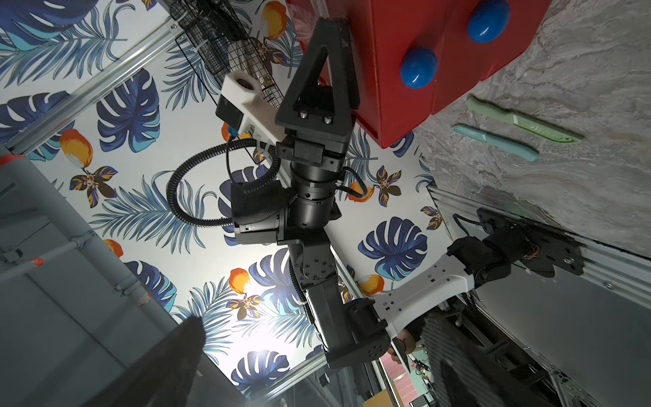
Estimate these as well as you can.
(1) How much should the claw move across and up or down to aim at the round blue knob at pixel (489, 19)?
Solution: 14.5 cm to the right; 12.9 cm up
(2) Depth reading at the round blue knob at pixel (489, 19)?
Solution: 19.2 cm
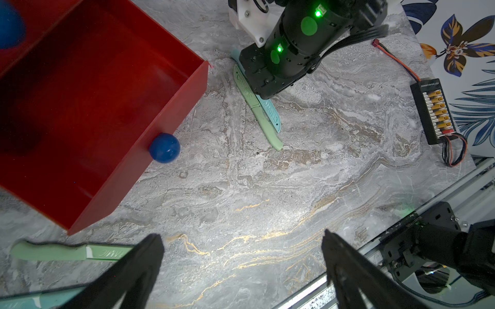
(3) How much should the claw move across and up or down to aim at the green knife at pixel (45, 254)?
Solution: 27.0 cm to the left; 14.2 cm down
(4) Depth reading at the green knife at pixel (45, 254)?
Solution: 23.6 cm
